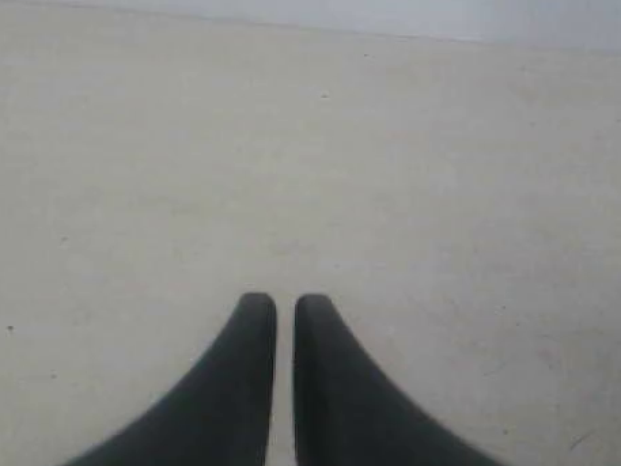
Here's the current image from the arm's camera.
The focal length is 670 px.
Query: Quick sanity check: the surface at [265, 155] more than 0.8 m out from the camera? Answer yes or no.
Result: No.
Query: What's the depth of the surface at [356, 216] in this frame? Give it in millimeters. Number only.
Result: 419
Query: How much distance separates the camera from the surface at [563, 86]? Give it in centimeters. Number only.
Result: 59.2
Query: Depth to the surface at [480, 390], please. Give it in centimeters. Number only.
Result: 32.5
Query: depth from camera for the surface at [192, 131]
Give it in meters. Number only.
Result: 0.478
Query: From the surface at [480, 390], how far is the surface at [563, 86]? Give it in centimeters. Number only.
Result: 36.5
